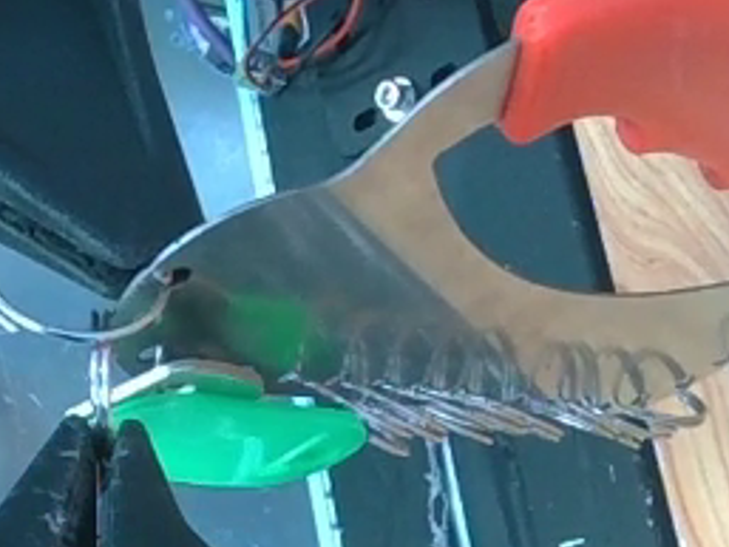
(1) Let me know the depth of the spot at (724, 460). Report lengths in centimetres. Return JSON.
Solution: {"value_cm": 33.8}
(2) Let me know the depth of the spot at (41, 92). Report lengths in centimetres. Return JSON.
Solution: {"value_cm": 14.5}
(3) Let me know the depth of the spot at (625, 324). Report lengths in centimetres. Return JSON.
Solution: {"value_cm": 19.2}
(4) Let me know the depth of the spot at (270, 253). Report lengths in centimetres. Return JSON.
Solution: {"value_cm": 14.6}
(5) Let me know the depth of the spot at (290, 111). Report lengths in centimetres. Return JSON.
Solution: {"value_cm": 45.3}
